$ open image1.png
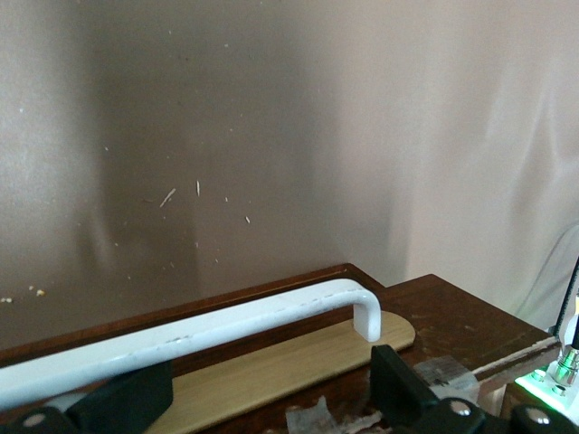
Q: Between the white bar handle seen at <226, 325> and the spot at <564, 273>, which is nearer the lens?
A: the white bar handle seen at <226, 325>
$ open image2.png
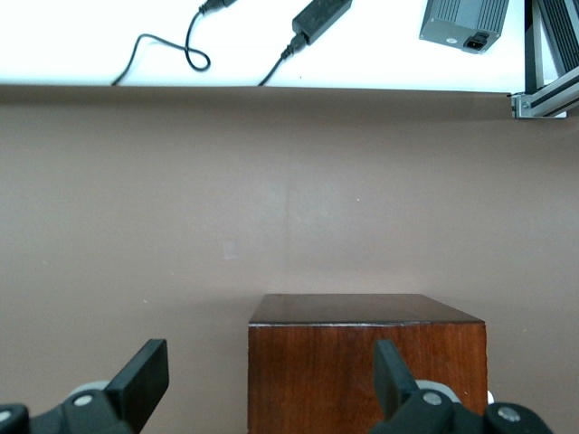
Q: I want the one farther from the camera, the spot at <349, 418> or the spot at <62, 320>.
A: the spot at <62, 320>
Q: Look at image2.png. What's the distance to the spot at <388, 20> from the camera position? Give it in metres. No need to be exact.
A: around 0.61 m
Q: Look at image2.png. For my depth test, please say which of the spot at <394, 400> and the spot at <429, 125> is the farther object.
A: the spot at <429, 125>
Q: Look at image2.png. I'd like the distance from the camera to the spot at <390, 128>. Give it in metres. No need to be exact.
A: around 0.60 m
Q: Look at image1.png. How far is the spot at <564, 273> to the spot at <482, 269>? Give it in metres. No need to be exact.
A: around 0.22 m
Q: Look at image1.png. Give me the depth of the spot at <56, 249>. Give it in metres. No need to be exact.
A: around 0.23 m
